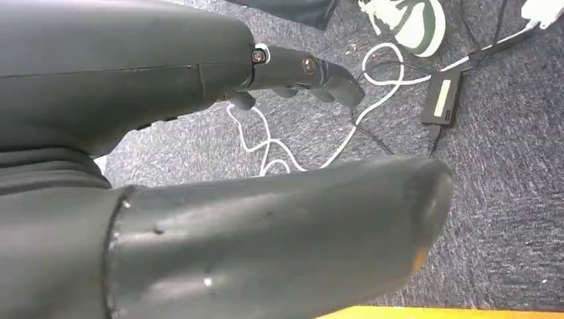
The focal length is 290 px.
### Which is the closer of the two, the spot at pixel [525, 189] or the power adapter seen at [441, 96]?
spot at pixel [525, 189]

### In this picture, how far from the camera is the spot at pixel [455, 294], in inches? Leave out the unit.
18.0

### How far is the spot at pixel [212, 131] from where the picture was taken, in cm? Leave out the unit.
96.7

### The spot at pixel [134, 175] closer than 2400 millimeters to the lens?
Yes

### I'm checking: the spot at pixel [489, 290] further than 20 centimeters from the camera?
Yes

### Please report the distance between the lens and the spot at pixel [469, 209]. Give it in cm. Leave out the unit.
47.2

